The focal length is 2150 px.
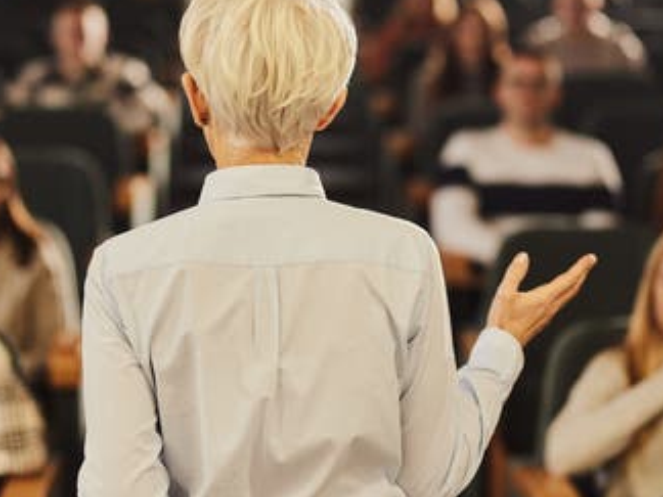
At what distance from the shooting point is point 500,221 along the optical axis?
6.02 metres

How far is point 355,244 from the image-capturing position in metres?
1.98

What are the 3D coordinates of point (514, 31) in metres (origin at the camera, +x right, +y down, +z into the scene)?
(0.98, -1.17, 11.59)

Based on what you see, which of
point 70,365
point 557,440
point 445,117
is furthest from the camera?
point 445,117

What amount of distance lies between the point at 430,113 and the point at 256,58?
20.6 ft

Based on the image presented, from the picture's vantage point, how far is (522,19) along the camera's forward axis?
39.0 ft

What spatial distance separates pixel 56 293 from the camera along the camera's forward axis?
16.5 ft

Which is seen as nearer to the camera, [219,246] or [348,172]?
[219,246]

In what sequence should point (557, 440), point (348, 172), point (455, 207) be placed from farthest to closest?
point (348, 172) → point (455, 207) → point (557, 440)

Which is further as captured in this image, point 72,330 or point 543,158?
point 543,158

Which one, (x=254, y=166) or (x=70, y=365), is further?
(x=70, y=365)

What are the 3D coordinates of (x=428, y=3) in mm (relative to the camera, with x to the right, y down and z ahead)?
(461, -1165, 10202)

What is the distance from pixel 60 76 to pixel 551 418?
442 centimetres

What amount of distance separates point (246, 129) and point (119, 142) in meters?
5.26

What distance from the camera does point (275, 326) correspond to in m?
1.96

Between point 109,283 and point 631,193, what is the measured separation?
5.24m

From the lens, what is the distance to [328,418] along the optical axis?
1966 millimetres

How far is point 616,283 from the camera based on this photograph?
16.1 feet

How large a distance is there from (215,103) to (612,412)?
6.80 ft

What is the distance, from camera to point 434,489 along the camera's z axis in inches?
79.7

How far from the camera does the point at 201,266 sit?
1.96m

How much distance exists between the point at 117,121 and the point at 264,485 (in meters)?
5.51

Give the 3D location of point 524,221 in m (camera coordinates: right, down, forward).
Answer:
(0.53, -0.07, 5.88)
